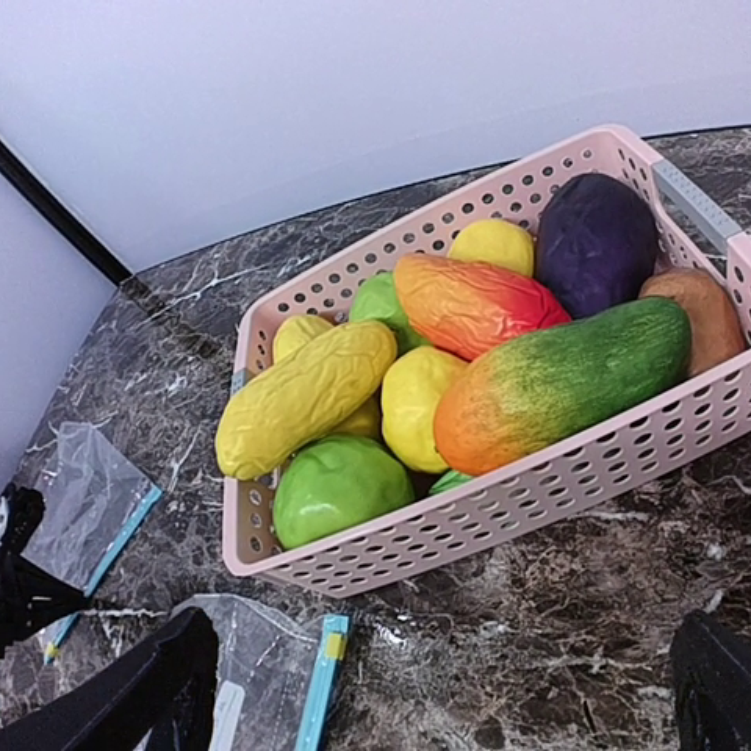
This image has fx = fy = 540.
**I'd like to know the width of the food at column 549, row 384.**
Roughly 4.3 centimeters

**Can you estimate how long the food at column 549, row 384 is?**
Roughly 11.8 centimeters

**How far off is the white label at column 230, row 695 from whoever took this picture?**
Roughly 25.4 centimeters

